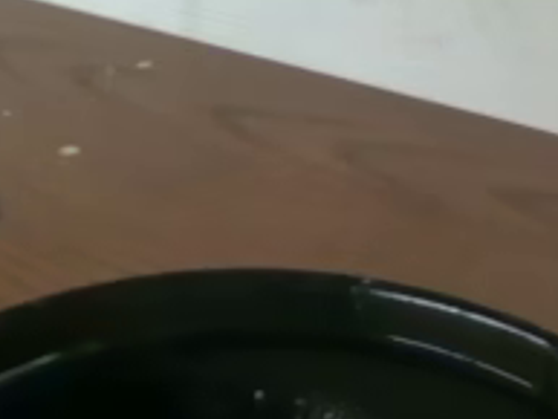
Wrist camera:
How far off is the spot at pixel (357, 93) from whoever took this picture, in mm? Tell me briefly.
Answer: From the lens, the spot at pixel (357, 93) is about 641 mm away.
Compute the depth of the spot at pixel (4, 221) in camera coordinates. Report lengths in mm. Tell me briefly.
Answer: The distance between the lens and the spot at pixel (4, 221) is 474 mm.
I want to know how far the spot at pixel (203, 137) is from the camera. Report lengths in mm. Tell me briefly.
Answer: The distance from the camera to the spot at pixel (203, 137) is 571 mm.
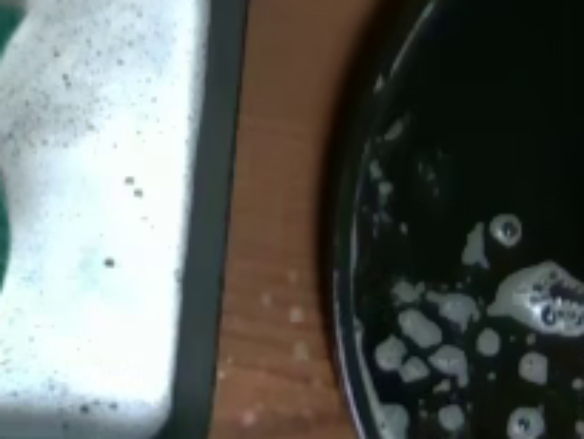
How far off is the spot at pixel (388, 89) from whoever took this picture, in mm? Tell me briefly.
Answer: From the lens, the spot at pixel (388, 89) is about 379 mm away.
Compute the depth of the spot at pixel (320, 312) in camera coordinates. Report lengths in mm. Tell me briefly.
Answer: The distance between the lens and the spot at pixel (320, 312) is 382 mm.
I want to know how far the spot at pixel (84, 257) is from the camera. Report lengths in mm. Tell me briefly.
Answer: The distance from the camera to the spot at pixel (84, 257) is 325 mm.
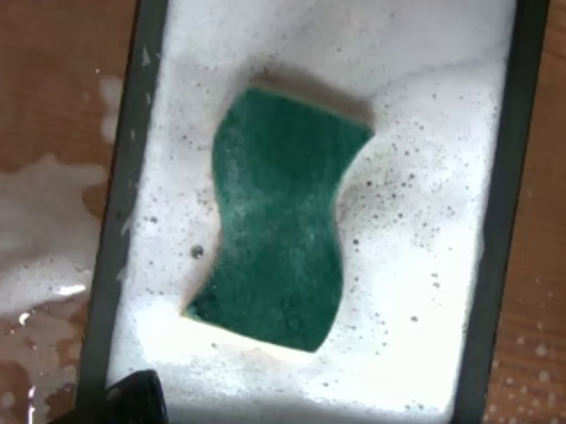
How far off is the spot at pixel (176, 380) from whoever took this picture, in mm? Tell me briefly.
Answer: From the lens, the spot at pixel (176, 380) is about 293 mm away.
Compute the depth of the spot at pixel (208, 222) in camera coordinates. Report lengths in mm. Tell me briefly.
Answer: The distance between the lens and the spot at pixel (208, 222) is 292 mm.
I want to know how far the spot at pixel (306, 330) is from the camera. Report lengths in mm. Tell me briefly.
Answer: The distance from the camera to the spot at pixel (306, 330) is 276 mm.
